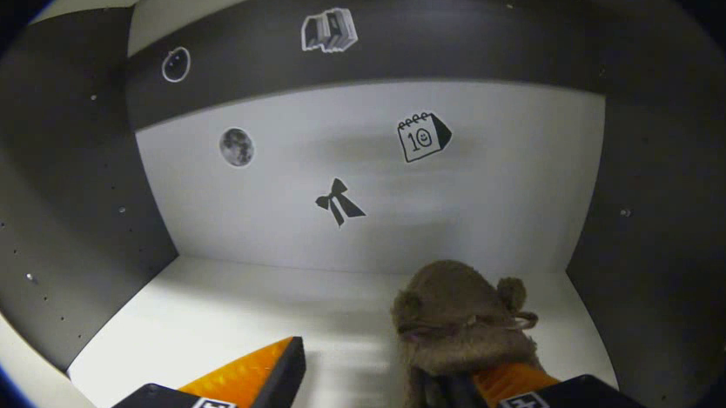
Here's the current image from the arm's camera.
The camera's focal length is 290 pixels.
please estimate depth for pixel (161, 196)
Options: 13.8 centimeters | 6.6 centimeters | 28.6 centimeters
28.6 centimeters

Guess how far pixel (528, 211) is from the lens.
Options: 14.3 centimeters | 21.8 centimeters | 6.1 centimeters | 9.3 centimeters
21.8 centimeters

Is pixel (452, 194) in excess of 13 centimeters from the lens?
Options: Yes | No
Yes

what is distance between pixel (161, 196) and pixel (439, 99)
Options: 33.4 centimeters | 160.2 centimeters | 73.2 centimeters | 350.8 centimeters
33.4 centimeters

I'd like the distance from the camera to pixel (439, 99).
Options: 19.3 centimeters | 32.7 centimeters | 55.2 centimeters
19.3 centimeters

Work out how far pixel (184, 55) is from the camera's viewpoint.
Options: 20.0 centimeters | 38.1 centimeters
20.0 centimeters

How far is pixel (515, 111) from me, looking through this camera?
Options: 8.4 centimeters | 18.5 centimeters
18.5 centimeters

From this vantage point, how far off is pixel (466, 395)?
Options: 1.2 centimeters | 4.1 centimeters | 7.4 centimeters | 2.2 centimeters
7.4 centimeters

